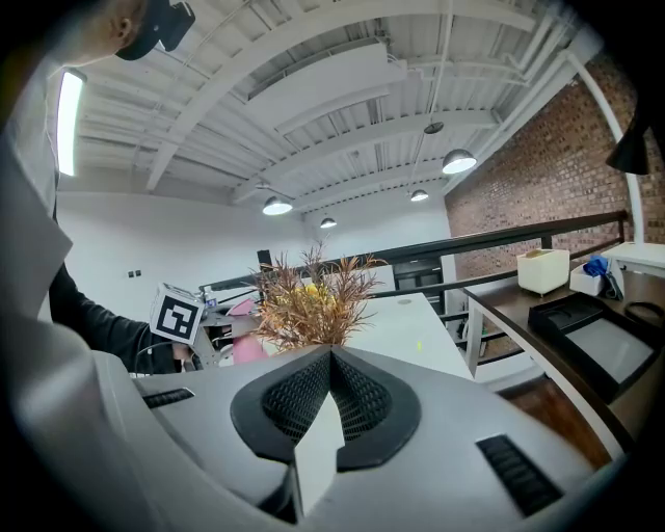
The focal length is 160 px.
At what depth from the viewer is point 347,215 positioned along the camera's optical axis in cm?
498.8

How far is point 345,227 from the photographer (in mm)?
5066

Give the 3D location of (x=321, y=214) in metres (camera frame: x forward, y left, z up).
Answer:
(5.185, 0.407, 1.705)

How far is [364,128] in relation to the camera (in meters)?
1.948

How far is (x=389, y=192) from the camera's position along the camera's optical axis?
14.674 ft

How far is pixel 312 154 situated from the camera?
2.261 meters

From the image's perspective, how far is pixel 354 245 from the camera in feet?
16.334

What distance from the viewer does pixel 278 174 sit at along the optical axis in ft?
8.224

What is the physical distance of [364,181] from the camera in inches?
143.57

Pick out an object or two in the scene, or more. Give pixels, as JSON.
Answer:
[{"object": "pink bottle", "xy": [247, 345]}]

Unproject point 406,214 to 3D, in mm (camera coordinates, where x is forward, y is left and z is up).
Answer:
(4439, -2242, 1537)
